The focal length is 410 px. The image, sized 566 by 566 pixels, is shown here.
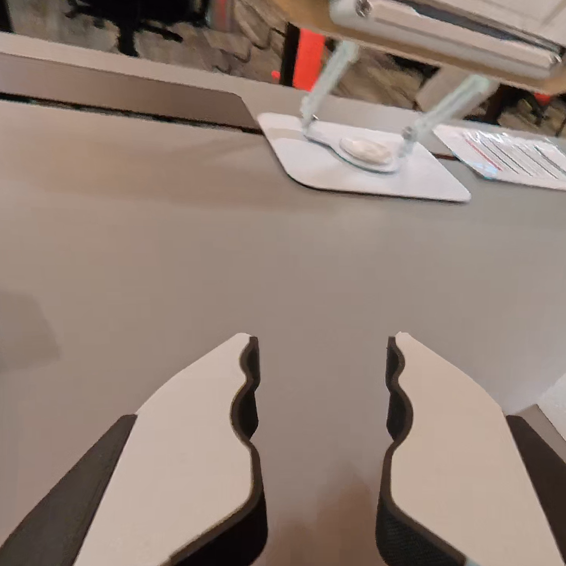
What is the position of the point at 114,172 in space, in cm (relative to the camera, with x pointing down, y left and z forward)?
(-7.9, 12.9, 37.0)

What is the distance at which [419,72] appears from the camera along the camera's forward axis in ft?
15.255

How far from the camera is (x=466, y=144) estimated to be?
0.655 m

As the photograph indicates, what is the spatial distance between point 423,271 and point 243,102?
33.6 cm

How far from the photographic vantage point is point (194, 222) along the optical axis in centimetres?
33.9

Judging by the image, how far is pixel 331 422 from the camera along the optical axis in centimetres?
21.1

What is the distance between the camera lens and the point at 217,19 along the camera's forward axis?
3961 mm

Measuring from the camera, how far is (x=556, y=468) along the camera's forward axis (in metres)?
0.068

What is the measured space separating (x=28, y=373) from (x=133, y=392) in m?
0.047

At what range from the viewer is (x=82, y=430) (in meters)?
0.186

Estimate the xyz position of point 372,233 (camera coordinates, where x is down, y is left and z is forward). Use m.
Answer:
(-0.039, -0.083, 0.382)

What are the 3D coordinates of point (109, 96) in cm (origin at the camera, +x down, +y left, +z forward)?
(-17.5, 16.7, 48.5)

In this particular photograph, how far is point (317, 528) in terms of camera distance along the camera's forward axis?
0.164m

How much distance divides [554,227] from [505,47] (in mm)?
228

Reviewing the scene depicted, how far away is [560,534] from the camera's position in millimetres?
55
